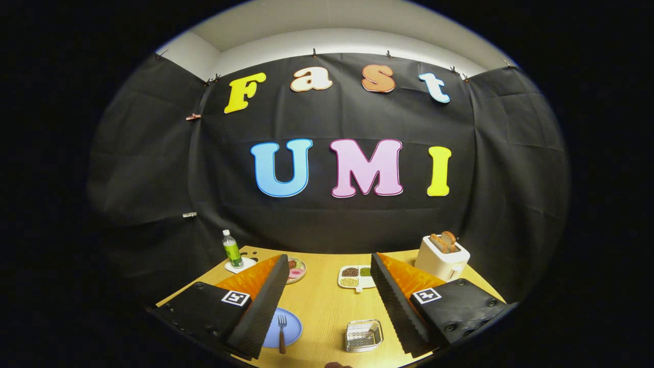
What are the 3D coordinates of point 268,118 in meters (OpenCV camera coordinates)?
(-0.337, -0.446, 0.784)

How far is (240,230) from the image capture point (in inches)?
35.40

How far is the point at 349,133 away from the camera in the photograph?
753 mm

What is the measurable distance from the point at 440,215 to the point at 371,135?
61.1 cm

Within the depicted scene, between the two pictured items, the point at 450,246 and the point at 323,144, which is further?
the point at 323,144

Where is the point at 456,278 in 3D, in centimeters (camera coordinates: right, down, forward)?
(40.1, 32.2, 34.7)

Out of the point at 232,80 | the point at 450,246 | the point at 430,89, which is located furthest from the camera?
the point at 232,80

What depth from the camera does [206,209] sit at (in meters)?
0.889

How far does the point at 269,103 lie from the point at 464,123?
1.133 m

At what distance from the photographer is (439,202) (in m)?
0.750

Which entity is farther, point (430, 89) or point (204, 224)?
point (204, 224)

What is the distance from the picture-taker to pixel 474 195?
705mm

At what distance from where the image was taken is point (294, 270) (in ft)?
2.019

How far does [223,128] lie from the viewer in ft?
2.693

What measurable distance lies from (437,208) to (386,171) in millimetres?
368

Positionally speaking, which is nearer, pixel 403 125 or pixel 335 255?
pixel 403 125

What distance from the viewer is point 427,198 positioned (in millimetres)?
755

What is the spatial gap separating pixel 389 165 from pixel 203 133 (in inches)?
47.31

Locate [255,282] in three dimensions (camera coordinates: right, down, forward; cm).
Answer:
(-5.0, 7.0, 8.7)

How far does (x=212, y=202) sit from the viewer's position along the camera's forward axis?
90.3 cm

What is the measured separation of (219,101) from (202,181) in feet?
2.126

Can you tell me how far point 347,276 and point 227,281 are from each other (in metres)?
0.586

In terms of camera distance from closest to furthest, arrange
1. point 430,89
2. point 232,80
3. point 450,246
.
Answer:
point 450,246, point 430,89, point 232,80
